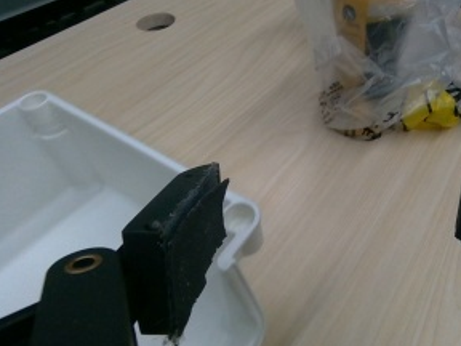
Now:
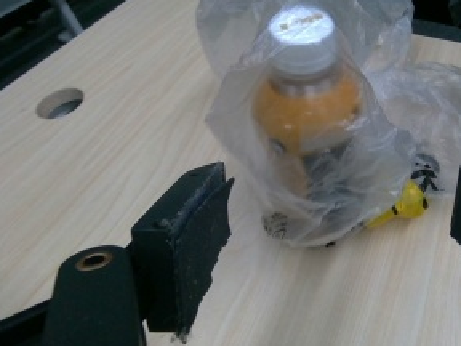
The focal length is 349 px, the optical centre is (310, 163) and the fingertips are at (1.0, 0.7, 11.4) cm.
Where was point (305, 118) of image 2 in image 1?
out of view
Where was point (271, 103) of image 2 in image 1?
out of view
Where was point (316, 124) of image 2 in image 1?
out of view
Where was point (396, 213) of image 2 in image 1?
[430, 112]
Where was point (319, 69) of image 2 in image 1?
out of view
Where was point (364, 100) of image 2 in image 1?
out of view
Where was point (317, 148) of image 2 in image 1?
[381, 15]
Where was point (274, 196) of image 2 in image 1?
[338, 60]
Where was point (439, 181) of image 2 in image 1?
out of view
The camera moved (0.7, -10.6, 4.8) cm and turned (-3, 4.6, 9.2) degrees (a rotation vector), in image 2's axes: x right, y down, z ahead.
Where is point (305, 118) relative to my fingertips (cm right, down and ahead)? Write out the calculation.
Match in image 1: out of view, so can't triangulate
Estimated depth ≈ 16.6 cm
Right of the camera = (x - centre x) * depth / focal length = (305 - 310) * 16.6 / 349 = -0.2 cm
Down from the camera = (y - centre y) * depth / focal length = (118 - 163) * 16.6 / 349 = -2.1 cm
From the fingertips = (right, down, depth) - fingertips = (-0.2, -2.1, 16.6) - (1.0, 0.7, 11.4) = (-1.2, -2.8, 5.2) cm
Would closing now pinch that exact spot? no
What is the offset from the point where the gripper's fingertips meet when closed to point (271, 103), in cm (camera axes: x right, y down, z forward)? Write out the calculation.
Match in image 1: out of view, so can't triangulate
Estimated depth ≈ 16.9 cm
Right of the camera = (x - centre x) * depth / focal length = (271 - 310) * 16.9 / 349 = -1.9 cm
Down from the camera = (y - centre y) * depth / focal length = (103 - 163) * 16.9 / 349 = -2.9 cm
From the fingertips = (right, down, depth) - fingertips = (-1.9, -2.9, 16.9) - (1.0, 0.7, 11.4) = (-2.9, -3.6, 5.5) cm
Would closing now pinch that exact spot? no
